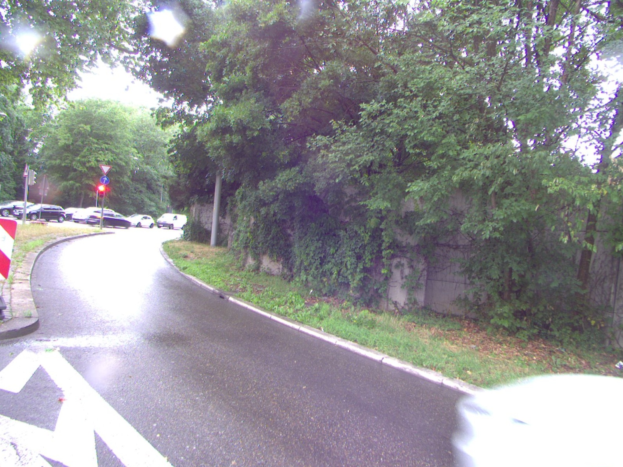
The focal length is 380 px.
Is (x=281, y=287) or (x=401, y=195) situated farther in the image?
(x=281, y=287)

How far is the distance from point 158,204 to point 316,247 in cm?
6435

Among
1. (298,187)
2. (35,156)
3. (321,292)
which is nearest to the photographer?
(298,187)

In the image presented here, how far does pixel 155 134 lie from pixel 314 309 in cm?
6368

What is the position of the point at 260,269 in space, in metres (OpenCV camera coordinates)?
(-1.82, 1.24, 13.87)

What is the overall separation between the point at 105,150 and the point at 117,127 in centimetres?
756

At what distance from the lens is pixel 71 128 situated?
5347cm

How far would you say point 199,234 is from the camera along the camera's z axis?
82.3 feet

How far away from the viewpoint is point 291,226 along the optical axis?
13.4 meters

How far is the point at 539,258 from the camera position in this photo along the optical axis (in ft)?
24.1

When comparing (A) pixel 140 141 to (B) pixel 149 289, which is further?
(A) pixel 140 141

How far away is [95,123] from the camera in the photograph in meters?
56.3

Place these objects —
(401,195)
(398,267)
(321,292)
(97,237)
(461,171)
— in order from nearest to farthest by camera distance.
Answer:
(461,171) < (401,195) < (398,267) < (321,292) < (97,237)

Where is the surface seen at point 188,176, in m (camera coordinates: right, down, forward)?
(-8.00, -3.57, 25.34)

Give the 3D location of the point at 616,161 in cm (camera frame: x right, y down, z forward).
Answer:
(340, -77, 422)

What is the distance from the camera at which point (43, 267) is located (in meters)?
10.1

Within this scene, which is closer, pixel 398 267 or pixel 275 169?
pixel 398 267

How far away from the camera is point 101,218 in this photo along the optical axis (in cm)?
3469

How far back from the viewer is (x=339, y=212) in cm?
993

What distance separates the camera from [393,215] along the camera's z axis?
772 cm

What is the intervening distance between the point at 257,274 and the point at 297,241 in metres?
3.13

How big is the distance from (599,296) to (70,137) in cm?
6034

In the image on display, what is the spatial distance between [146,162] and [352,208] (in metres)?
63.4
